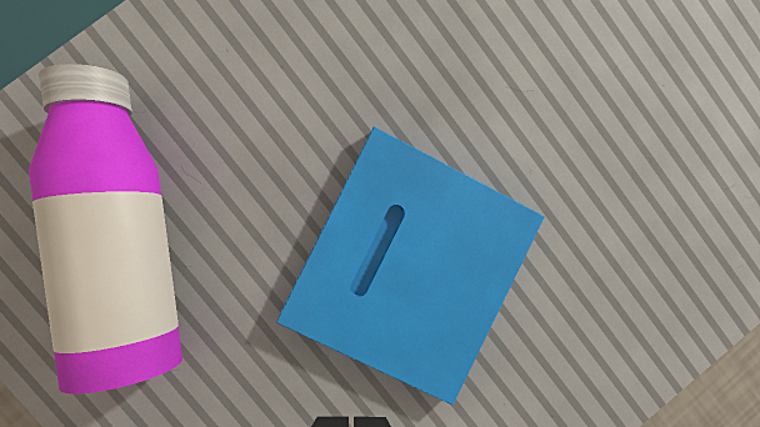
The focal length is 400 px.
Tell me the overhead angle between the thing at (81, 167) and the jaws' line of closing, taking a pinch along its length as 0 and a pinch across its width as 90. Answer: ~83 deg
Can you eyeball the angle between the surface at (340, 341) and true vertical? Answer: ~90 deg
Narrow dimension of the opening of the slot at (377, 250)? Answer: ~0.8 centimeters
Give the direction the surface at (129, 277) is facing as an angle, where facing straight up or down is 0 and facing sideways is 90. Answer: ~41 deg
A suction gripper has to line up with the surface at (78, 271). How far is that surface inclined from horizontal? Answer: ~0 deg
